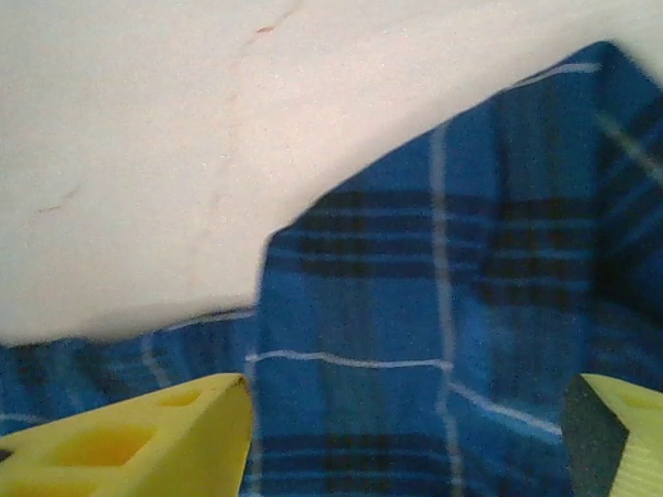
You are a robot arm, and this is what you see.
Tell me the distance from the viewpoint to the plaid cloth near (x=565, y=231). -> 17.1 centimetres
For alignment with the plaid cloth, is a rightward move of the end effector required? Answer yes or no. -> Yes
